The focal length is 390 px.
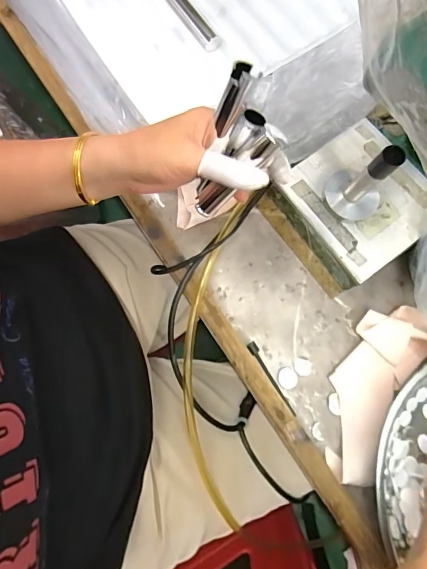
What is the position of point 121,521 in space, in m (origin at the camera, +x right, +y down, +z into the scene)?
(-0.084, 0.191, 0.410)

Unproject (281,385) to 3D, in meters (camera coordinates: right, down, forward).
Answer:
(0.060, 0.080, 0.402)

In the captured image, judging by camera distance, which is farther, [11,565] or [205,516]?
[205,516]

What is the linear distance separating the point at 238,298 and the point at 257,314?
24 millimetres

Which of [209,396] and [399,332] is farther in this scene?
[209,396]

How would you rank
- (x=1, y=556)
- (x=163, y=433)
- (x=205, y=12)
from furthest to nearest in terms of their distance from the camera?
(x=163, y=433), (x=205, y=12), (x=1, y=556)

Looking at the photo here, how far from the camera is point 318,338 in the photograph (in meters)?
0.410

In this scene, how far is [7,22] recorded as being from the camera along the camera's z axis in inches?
16.03

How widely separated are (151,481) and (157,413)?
6.3 centimetres

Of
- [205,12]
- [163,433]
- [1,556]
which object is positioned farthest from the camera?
[163,433]

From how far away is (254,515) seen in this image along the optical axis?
0.512 m

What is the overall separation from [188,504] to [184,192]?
0.312 metres

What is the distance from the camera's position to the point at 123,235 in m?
0.518

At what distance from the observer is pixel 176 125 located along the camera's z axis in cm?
26.1

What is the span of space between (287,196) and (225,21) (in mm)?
221

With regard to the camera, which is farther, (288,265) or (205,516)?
(205,516)

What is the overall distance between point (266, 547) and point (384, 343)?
1.875 ft

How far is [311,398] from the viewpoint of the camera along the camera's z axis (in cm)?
40.6

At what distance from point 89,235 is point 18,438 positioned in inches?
11.99

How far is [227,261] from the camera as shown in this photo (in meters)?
0.411

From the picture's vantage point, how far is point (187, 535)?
0.476m

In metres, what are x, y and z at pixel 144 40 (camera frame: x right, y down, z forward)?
(-0.082, -0.287, 0.389)

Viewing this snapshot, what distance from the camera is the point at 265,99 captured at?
349mm
